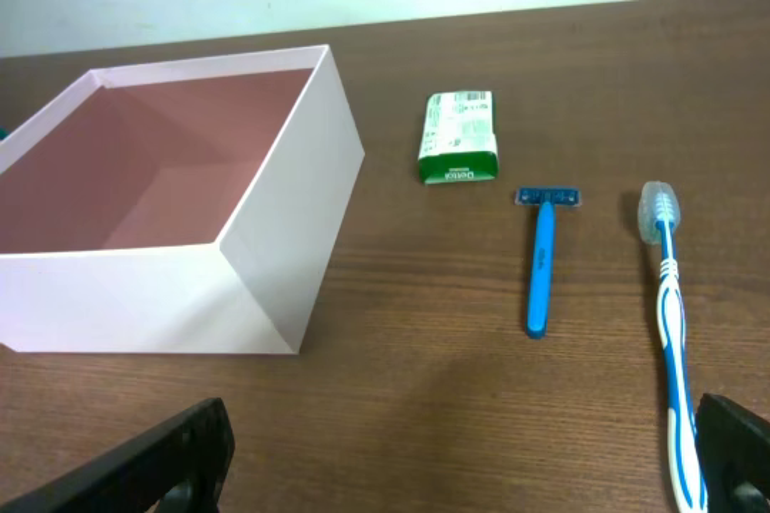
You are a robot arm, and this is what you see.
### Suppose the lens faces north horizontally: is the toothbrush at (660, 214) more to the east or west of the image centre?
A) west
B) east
B) east

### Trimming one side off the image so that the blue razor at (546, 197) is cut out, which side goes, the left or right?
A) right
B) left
A) right

